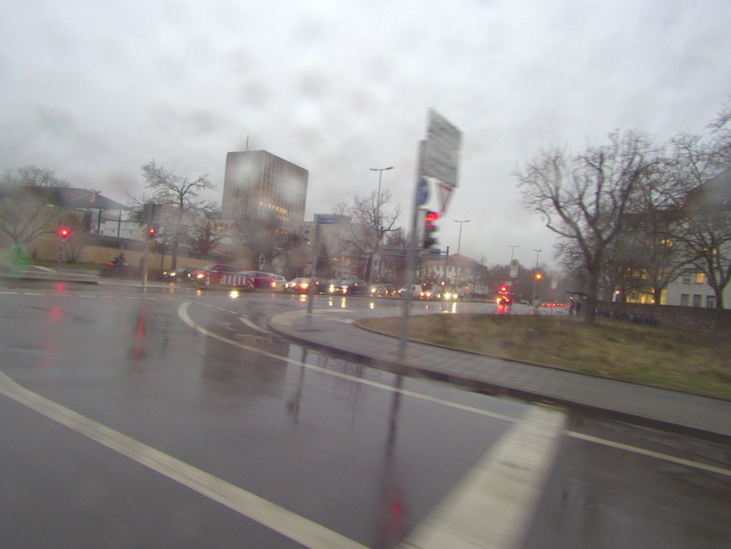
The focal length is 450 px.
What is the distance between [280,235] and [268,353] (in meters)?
60.5

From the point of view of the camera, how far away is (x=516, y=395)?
797cm

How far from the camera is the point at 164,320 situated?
1152 cm

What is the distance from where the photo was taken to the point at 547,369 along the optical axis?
406 inches

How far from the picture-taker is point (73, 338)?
790 centimetres

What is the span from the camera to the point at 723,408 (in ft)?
27.3

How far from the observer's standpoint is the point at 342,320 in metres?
15.8

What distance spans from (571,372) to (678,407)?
229cm

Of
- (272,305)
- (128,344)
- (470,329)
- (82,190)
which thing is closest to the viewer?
(128,344)

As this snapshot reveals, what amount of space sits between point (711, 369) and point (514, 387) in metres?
6.00

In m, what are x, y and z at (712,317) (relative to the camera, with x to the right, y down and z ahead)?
(29.24, 3.52, 39.88)

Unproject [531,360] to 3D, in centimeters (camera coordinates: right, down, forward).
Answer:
(394, 197, 1094)

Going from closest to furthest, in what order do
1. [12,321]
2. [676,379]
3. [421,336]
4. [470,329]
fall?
[12,321] < [676,379] < [421,336] < [470,329]

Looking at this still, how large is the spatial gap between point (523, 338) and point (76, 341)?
11179 millimetres

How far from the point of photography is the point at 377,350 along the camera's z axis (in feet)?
33.8

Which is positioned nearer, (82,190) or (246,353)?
(246,353)

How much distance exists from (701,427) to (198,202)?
53.3 meters

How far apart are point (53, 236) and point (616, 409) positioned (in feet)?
185

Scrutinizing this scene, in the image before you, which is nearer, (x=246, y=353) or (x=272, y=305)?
(x=246, y=353)

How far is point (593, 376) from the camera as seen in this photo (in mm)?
10039

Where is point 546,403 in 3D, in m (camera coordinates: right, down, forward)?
(3.02, 2.08, 7.70)

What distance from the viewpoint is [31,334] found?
24.7 feet

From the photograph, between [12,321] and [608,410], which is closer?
[608,410]
